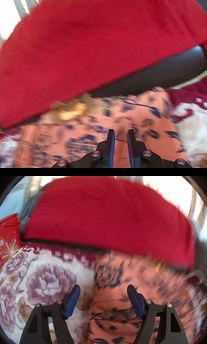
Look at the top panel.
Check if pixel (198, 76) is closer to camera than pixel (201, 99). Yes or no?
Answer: no
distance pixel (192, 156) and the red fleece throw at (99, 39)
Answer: 305 mm
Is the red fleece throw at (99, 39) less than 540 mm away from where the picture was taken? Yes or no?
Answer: yes
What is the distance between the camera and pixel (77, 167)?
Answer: 63 mm
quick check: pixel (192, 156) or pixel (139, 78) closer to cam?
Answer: pixel (192, 156)
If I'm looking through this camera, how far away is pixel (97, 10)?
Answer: 228 mm
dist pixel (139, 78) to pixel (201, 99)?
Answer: 168 mm
